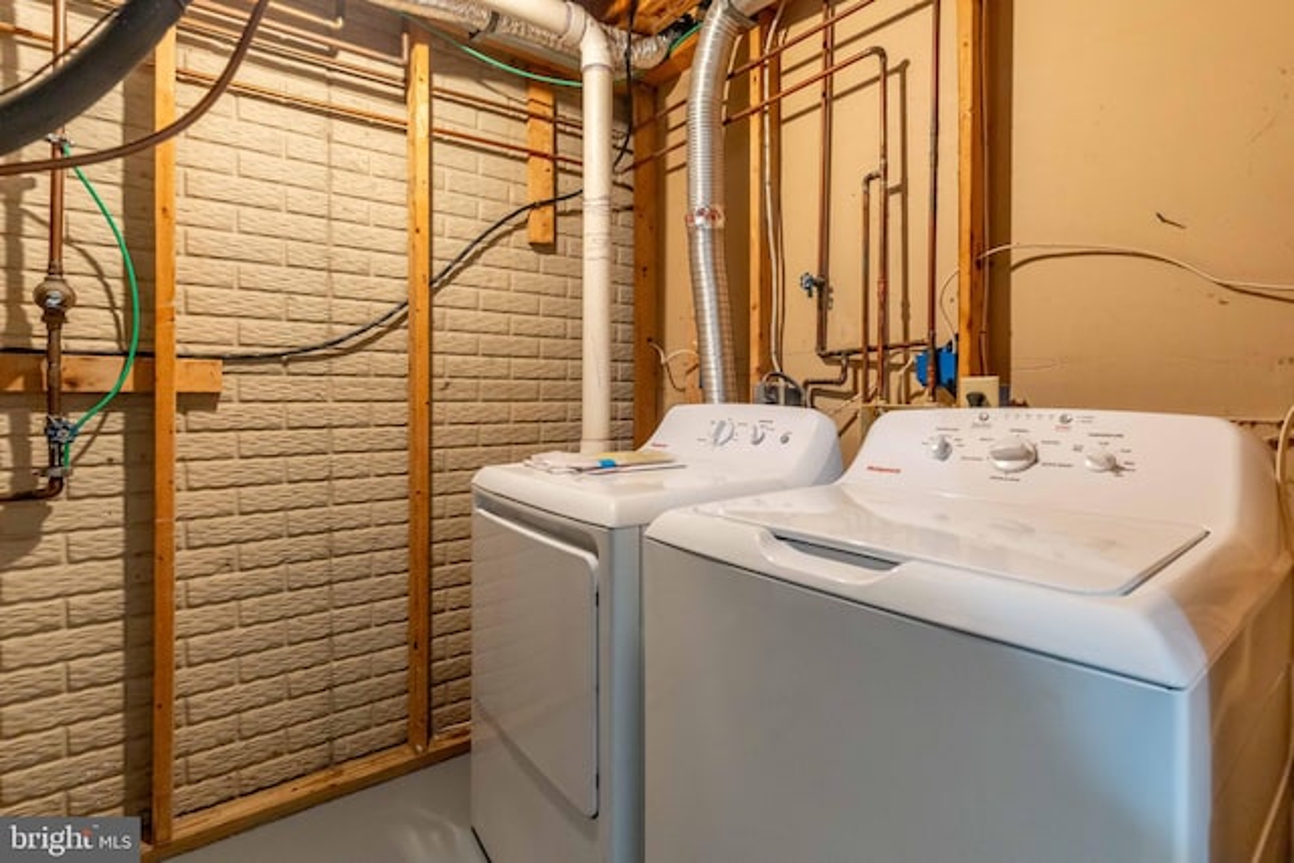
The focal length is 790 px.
Can you tell me which is farther away, the wooden beam at column 166, row 447 or the white pvc pipe at column 597, row 241?
the white pvc pipe
Can you tell how far the electrical wire at column 395, row 310 is from the camera?
approx. 2.27m
Is the camera more than 3m away from the control panel at column 1062, row 457? (yes/no)
no
From the camera, how far is the spot at pixel column 368, row 409?
approx. 2.22m
From where this photo was taken, how far away is the spot at pixel column 373, row 564?
approx. 2.23m
Checking: how far is the spot at pixel column 91, row 195 from my camera right now?
approx. 1.85m
